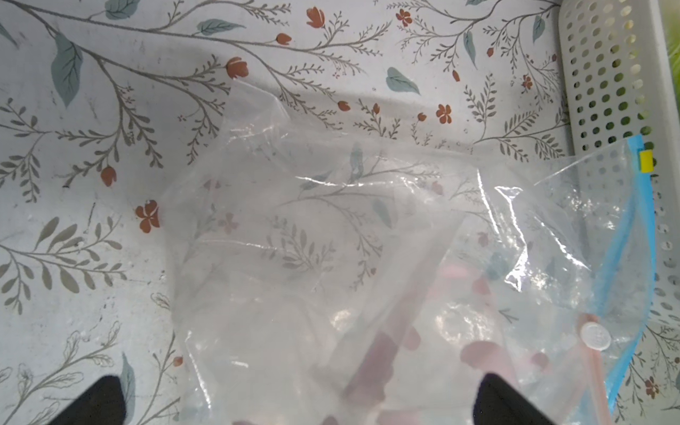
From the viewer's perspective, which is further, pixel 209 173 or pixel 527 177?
pixel 527 177

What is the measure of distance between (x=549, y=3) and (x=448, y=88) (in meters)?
0.171

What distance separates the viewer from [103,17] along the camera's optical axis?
192 millimetres

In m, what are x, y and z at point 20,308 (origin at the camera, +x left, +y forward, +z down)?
(0.163, 0.166, 0.046)

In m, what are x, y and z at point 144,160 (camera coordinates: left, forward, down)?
(0.116, 0.198, -0.029)

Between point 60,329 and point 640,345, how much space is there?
1.555ft

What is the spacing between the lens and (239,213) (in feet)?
0.723

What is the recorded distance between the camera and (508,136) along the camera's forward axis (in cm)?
33.3

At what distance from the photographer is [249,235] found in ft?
0.729

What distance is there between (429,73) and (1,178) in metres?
0.296

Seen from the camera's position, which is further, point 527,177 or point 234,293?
point 527,177

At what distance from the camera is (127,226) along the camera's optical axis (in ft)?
0.626

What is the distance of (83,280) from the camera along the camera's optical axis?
179mm

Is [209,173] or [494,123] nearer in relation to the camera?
[209,173]

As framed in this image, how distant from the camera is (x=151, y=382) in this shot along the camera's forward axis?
191 millimetres

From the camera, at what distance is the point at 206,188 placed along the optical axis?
0.212 meters

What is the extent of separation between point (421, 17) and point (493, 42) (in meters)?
0.079

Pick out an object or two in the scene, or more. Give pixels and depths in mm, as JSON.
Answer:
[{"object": "zip-top bag", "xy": [339, 259], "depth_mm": 247}, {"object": "perforated basket", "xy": [606, 65], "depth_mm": 325}, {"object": "table cover", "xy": [8, 119], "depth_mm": 168}]
